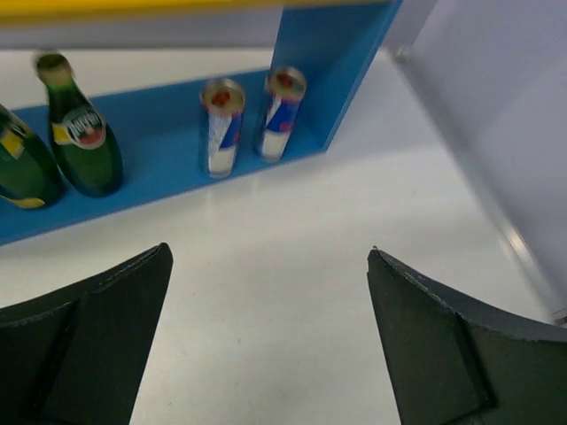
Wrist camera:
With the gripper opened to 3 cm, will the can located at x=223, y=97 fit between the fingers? No
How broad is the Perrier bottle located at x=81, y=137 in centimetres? Approx. 5.6 cm
